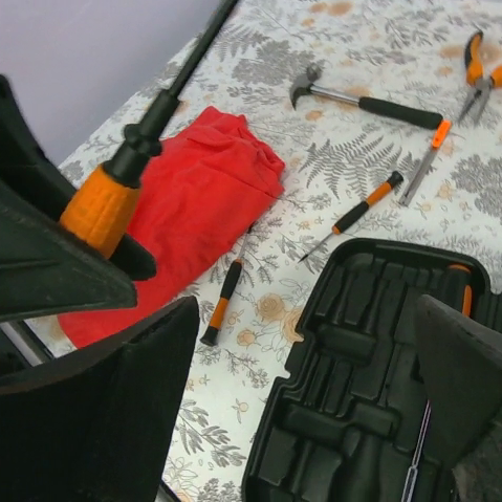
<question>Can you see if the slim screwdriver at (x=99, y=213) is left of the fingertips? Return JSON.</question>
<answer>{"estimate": true}</answer>
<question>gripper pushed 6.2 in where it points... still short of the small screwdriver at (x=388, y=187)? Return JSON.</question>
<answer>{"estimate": true}</answer>
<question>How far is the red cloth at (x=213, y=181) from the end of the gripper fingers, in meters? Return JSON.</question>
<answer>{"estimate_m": 0.345}</answer>
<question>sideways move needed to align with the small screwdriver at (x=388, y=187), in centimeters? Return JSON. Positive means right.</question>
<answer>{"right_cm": 8.6}</answer>
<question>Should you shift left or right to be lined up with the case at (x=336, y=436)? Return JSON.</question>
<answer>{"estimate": "right"}</answer>
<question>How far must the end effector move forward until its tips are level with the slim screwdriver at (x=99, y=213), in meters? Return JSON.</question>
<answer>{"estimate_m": 0.042}</answer>
